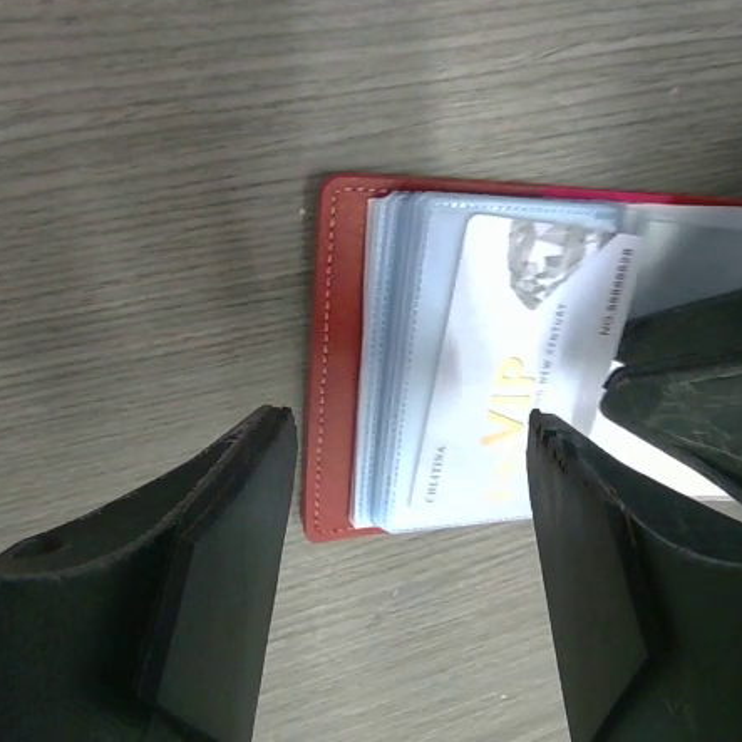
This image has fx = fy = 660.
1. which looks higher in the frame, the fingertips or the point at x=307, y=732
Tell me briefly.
The fingertips are higher in the frame.
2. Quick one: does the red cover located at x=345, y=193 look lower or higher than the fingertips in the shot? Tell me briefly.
In the shot, the red cover located at x=345, y=193 appears higher than the fingertips.
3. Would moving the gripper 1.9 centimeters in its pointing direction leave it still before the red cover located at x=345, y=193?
yep
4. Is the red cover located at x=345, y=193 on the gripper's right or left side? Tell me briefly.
The red cover located at x=345, y=193 is positioned to the gripper's left.
